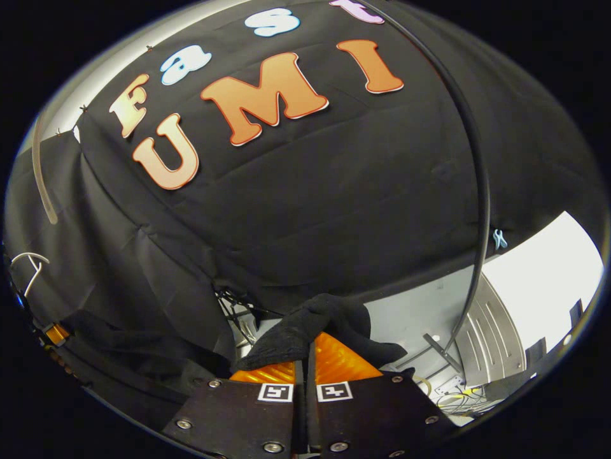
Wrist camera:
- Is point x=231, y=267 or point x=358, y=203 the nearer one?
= point x=358, y=203
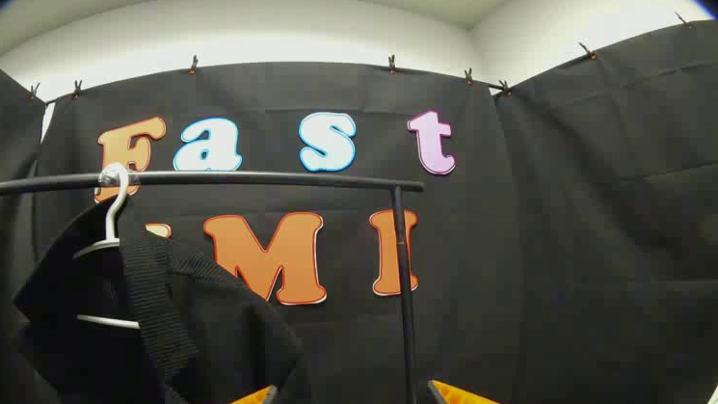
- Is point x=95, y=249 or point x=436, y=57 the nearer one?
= point x=95, y=249
